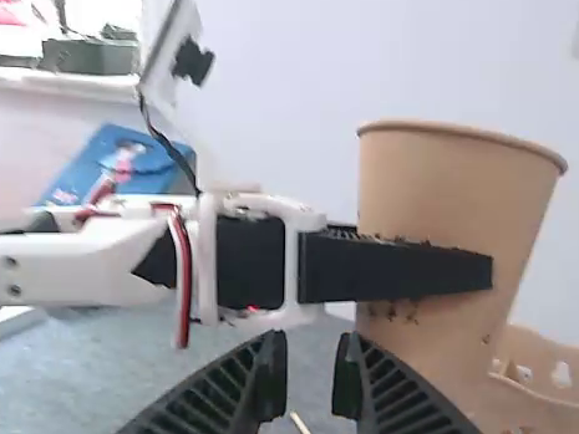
Q1. The spot at pixel (221,148) — depth, in mm? Answer in JSON.
A1. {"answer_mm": 812}

Q2. Which lies at the greater depth: the spot at pixel (65,98) or the spot at pixel (568,318)? Answer in JSON.
A2. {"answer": "spot at pixel (65,98)"}

Q3. which of the spot at pixel (330,265) and the spot at pixel (94,15) does the camera see from farther away
Answer in JSON.
A3. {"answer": "spot at pixel (94,15)"}

Q4. quick q: the spot at pixel (214,379) under 50 mm from the cam? Answer in JSON.
A4. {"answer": false}

